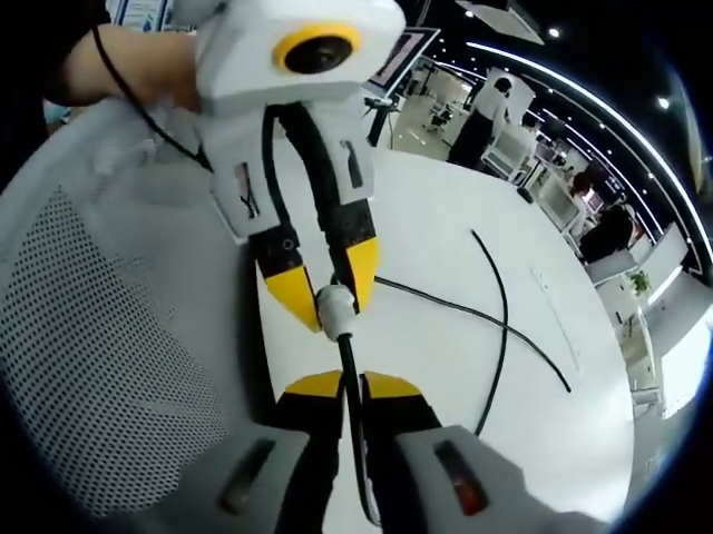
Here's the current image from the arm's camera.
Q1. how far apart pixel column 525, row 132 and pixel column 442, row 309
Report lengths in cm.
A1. 301.0 centimeters.

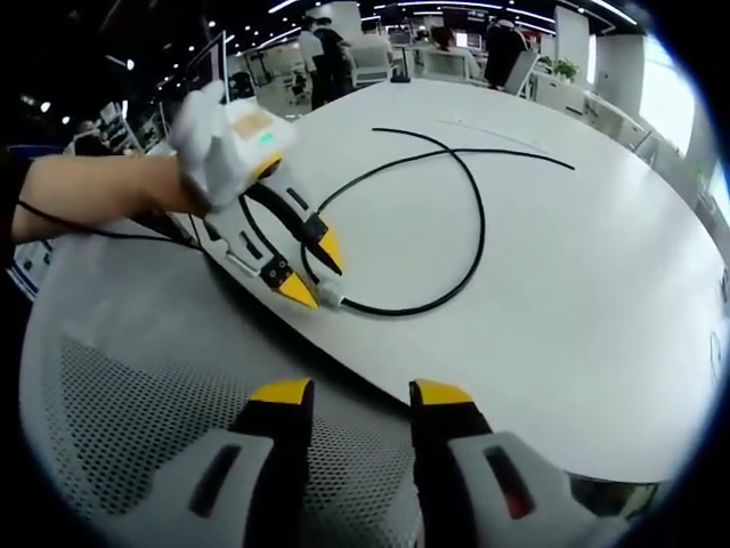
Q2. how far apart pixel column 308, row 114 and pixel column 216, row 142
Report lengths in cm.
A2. 77.0 centimeters.

